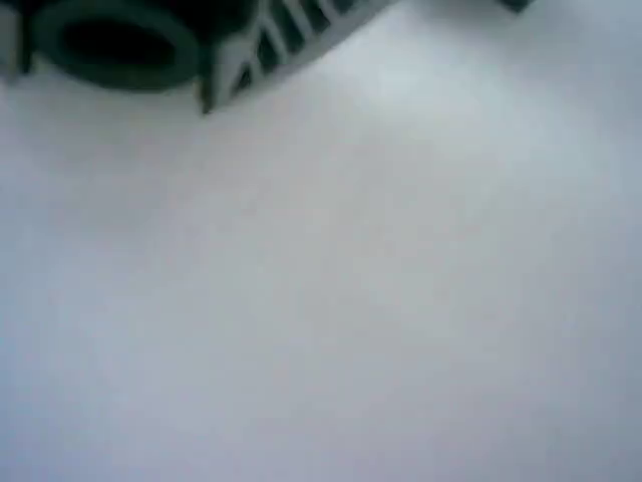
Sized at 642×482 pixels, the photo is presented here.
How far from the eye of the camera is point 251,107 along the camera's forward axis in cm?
12.1

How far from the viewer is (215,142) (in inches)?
4.87

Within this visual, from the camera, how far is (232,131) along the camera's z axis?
12.3 centimetres

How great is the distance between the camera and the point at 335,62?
0.12m

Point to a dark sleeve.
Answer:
[121, 45]

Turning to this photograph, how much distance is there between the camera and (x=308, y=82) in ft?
0.39
